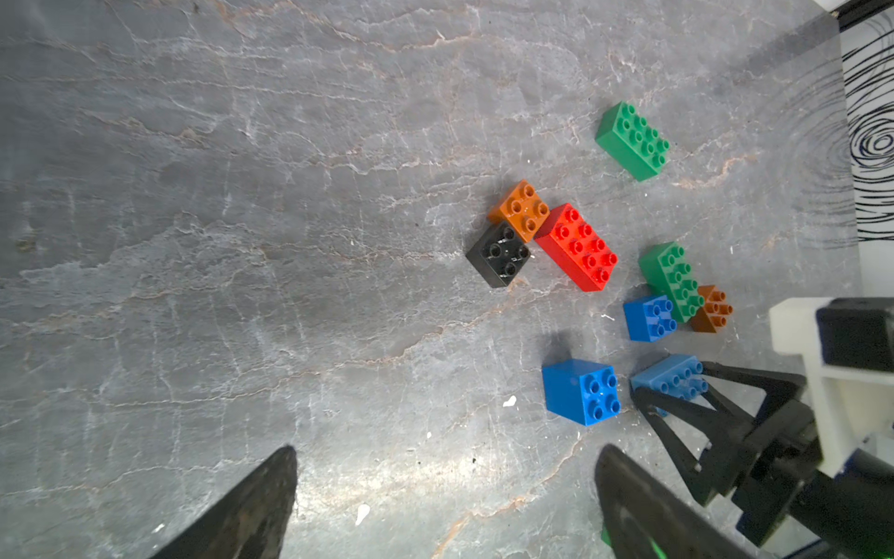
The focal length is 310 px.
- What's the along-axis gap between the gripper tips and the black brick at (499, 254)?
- 13.1cm
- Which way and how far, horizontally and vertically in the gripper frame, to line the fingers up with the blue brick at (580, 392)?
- 9.2cm right / 6.8cm down
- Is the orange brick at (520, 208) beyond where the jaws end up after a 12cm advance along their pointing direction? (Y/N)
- Y
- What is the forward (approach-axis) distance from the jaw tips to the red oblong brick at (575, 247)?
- 16.4cm
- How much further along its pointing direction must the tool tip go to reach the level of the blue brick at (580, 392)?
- 9.3cm
